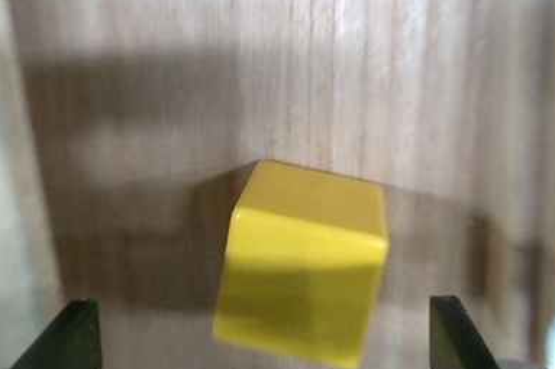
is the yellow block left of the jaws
no
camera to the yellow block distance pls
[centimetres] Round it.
16cm
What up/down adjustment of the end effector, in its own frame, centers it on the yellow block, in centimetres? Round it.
up 2cm
